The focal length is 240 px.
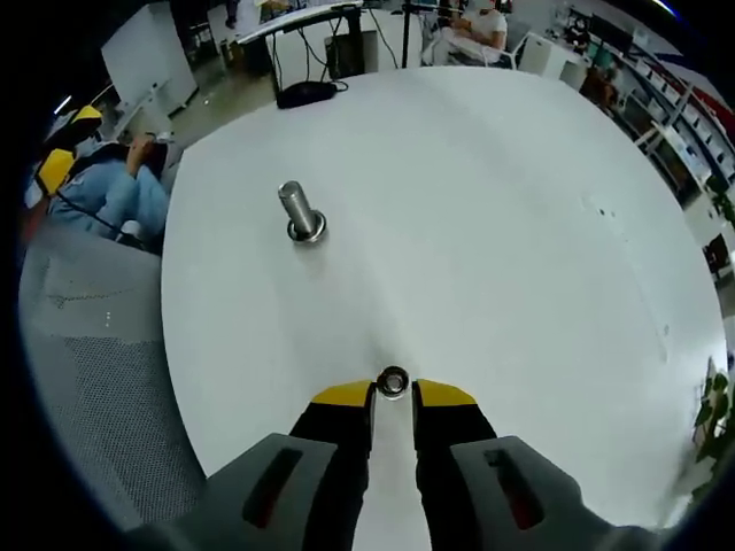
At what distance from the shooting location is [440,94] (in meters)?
0.343

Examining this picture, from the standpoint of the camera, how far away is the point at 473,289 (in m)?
0.201

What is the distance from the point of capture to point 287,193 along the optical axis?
164 millimetres

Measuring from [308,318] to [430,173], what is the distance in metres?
0.199

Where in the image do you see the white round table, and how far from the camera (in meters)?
[493,218], 0.231 meters

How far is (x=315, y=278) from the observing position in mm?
208

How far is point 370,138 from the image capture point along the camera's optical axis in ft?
0.932

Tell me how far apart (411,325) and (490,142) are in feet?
0.908

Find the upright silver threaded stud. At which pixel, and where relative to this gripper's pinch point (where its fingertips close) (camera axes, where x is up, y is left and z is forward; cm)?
[300,212], offset (10.5, 8.0, 5.5)

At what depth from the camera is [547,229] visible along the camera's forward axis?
8.94 inches

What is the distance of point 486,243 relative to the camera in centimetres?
21.9

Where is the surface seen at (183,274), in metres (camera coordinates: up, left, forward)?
(-0.001, 0.239, 0.212)

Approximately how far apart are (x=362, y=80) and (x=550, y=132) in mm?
379

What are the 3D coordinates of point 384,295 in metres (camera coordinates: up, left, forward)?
(-0.018, 0.002, 0.201)

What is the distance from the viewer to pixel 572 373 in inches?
6.53

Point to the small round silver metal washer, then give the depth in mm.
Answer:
(393, 383), 117 mm

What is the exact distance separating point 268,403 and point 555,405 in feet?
0.828

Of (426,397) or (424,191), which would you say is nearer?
(426,397)

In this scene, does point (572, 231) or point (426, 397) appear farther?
point (572, 231)

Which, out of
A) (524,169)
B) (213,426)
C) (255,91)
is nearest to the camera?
(213,426)
